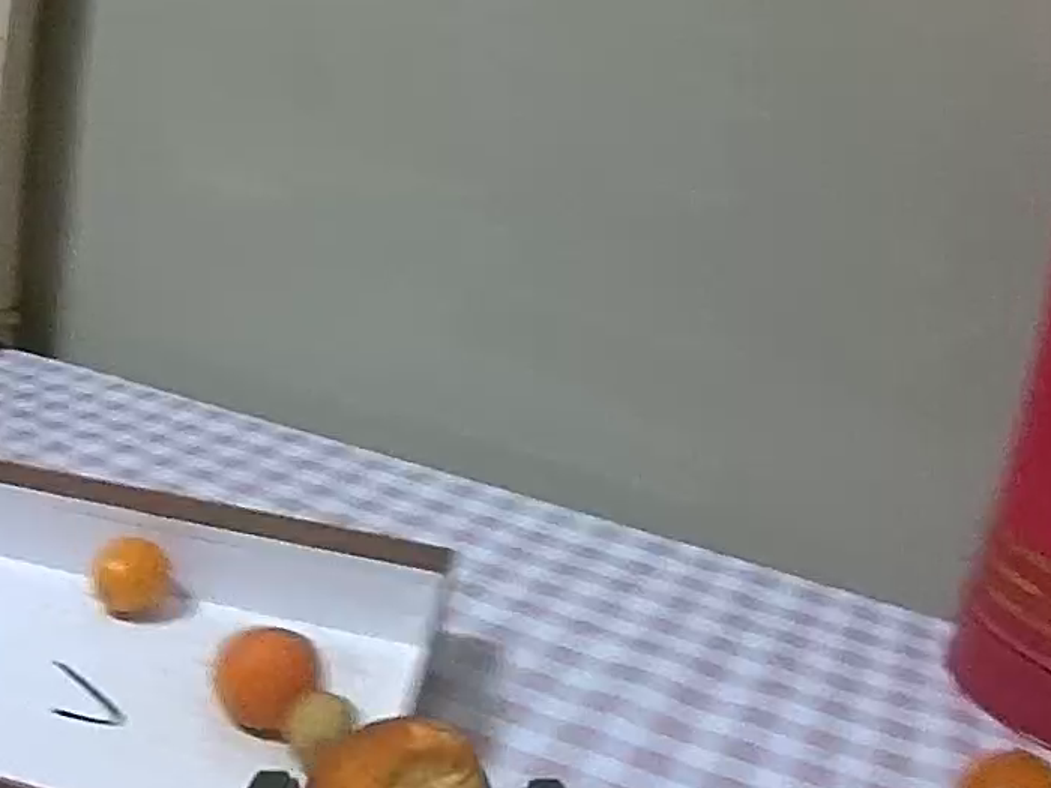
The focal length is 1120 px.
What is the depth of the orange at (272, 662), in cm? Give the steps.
True span: about 3.7 cm
Endpoints: (230, 717), (296, 633)
Apparent span = sqrt((296 - 230)^2 + (717 - 633)^2) = 107 px
Depth = focal length * true span / apparent span = 1120 * 3.7 / 107 = 38.7 cm
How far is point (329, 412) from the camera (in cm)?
77.0
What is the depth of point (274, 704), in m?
0.380
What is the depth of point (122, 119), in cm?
79.4
